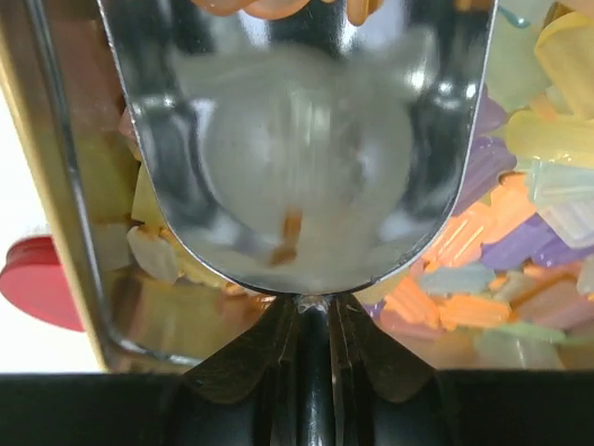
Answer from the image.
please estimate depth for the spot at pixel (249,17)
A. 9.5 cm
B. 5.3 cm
A
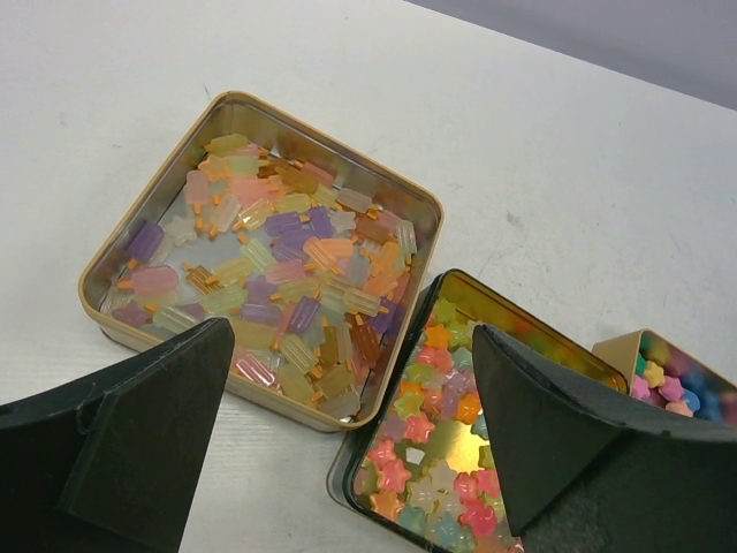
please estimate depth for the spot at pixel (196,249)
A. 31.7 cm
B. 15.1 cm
A
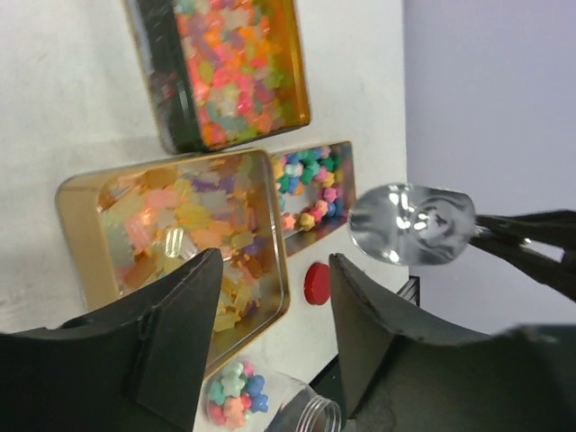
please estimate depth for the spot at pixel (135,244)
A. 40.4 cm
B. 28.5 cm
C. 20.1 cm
B
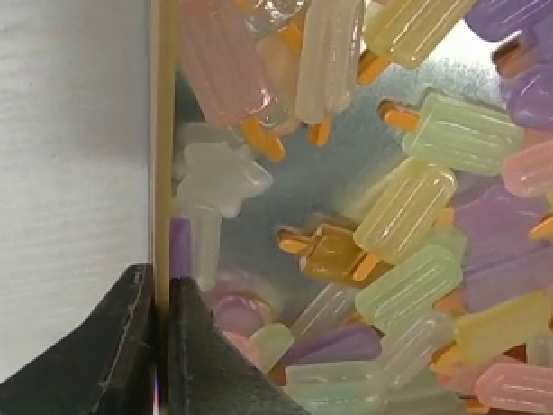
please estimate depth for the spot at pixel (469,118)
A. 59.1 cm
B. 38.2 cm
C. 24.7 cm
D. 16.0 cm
D
